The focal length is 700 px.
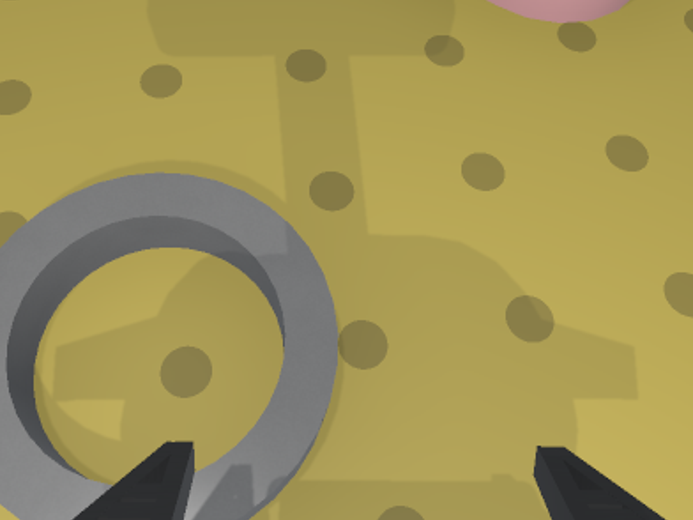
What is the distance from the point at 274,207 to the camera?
24.0 centimetres

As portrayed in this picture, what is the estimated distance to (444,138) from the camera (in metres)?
0.257

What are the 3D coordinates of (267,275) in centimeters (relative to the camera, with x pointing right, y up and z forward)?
(-2.3, -0.4, 20.5)

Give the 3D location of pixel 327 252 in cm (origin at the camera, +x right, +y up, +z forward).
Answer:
(-0.6, 0.3, 23.5)

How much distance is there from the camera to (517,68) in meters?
0.272

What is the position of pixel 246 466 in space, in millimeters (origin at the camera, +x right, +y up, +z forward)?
(-26, -53, 184)

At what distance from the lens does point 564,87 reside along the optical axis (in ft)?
0.887

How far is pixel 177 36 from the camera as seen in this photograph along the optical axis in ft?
0.867

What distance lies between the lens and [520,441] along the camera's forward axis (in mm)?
218

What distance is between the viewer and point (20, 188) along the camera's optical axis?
234 millimetres

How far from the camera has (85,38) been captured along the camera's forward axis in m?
0.260

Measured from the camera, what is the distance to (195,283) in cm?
22.7
